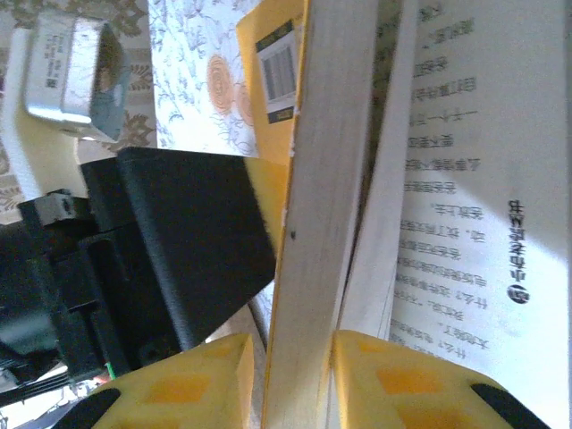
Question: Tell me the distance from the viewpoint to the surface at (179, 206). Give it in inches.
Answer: 3.8

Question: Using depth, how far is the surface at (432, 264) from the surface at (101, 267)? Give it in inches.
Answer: 4.6

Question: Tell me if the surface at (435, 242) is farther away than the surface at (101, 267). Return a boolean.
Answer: True

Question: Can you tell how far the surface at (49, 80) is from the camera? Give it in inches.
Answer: 5.2

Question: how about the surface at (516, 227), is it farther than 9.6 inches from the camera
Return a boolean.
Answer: False

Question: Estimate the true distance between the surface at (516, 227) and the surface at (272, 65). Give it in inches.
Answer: 4.7

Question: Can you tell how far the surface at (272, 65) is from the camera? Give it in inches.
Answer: 6.4

